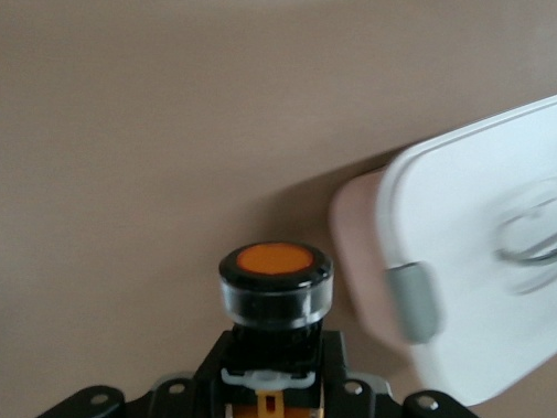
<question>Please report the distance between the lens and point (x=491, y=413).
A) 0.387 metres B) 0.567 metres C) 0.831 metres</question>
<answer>B</answer>
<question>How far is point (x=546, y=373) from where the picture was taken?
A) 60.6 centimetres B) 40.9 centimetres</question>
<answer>A</answer>
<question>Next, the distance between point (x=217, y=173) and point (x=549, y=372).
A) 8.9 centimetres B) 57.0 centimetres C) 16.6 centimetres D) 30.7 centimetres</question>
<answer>B</answer>
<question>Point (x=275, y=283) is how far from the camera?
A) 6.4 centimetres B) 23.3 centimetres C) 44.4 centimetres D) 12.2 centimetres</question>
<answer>D</answer>
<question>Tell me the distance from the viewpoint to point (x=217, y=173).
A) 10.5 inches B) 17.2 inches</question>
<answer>B</answer>
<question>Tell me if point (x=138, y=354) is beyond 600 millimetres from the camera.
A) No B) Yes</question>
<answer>A</answer>
